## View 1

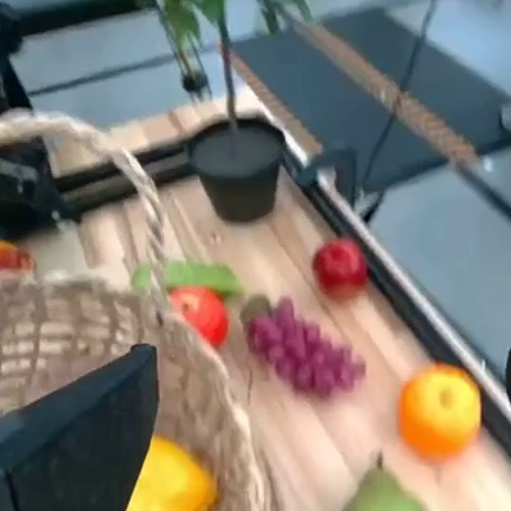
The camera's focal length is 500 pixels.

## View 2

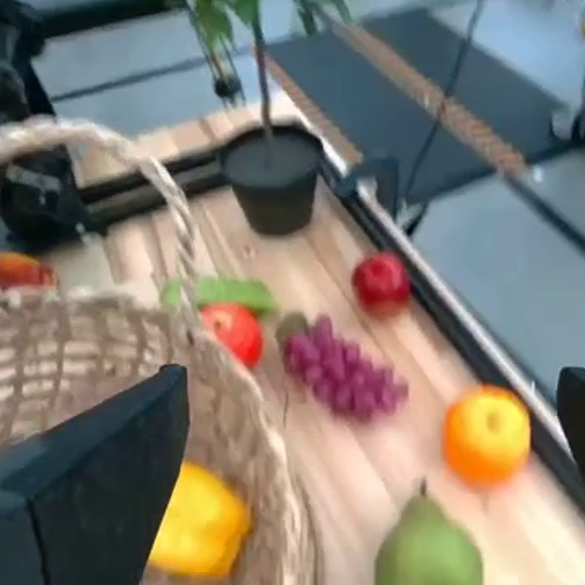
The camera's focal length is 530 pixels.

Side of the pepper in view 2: left.
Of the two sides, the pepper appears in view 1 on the left.
